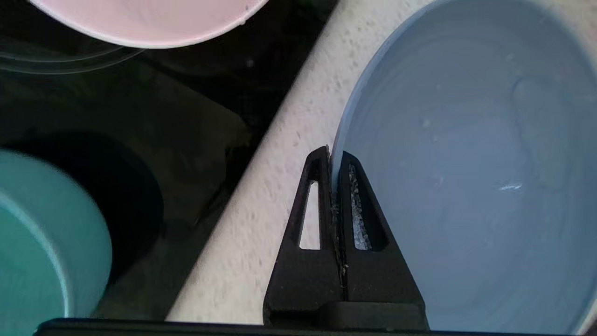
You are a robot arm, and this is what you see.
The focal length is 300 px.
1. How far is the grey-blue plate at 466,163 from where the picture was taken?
Approximately 188 mm.
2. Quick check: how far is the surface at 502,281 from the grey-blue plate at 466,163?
Approximately 81 mm.
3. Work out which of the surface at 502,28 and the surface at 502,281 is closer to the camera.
The surface at 502,28.
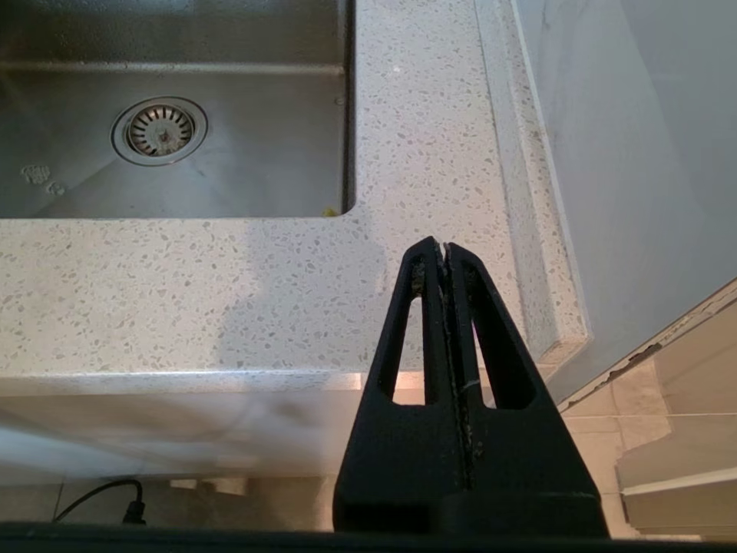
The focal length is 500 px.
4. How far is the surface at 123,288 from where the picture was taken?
Approximately 311 mm.
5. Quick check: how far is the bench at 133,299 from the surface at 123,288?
Approximately 10 mm.
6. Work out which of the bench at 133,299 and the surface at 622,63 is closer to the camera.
The surface at 622,63.
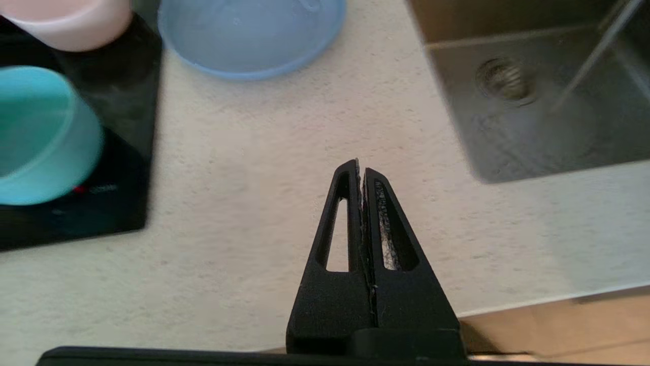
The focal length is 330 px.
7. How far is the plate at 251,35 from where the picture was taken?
Approximately 380 mm.
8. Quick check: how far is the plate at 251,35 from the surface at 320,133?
Approximately 157 mm.
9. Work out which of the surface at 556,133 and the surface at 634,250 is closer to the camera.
The surface at 634,250.
